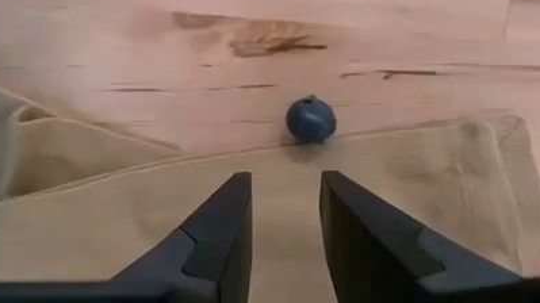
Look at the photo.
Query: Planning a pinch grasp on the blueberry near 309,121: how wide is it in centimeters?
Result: 1.5 centimeters.
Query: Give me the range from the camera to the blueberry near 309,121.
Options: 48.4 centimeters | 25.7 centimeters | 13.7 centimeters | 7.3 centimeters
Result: 13.7 centimeters
